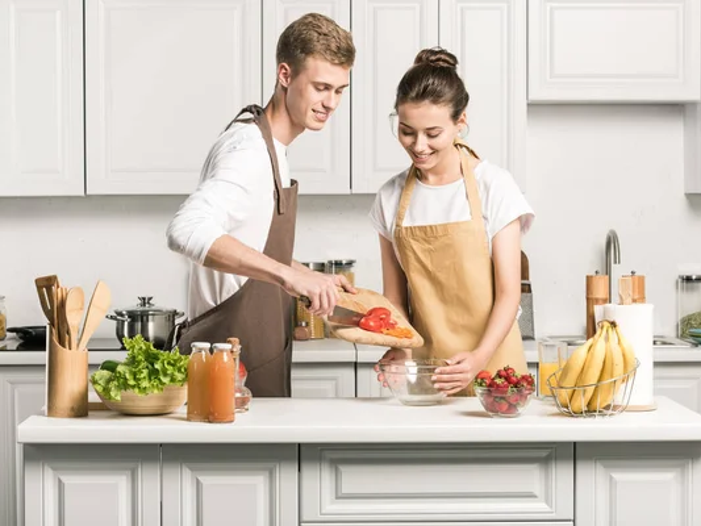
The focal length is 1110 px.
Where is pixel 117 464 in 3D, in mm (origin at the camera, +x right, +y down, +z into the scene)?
(-513, 445, 2442)

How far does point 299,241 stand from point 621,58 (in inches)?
60.5

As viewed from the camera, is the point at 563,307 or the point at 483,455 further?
the point at 563,307

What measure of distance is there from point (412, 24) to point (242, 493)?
8.07ft

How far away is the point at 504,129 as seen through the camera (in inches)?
173

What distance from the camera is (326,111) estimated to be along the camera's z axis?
2.89 m

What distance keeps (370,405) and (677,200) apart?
8.75 ft

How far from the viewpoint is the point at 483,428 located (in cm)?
240

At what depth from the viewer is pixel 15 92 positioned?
14.3ft

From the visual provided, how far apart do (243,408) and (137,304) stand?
2.25 m

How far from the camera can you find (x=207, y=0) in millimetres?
4330

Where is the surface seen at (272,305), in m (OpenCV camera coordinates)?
(-0.21, 0.12, 3.02)

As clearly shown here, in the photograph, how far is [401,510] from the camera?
8.01ft

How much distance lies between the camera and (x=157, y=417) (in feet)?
8.22

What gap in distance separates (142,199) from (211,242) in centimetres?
230

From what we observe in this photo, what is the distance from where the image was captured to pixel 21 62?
171 inches

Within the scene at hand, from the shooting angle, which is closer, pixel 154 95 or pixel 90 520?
pixel 90 520

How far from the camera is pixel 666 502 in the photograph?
245 cm

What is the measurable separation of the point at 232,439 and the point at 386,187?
1048 millimetres

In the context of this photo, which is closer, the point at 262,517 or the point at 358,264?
the point at 262,517

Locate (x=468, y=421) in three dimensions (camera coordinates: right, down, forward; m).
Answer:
(0.26, 0.35, 2.45)
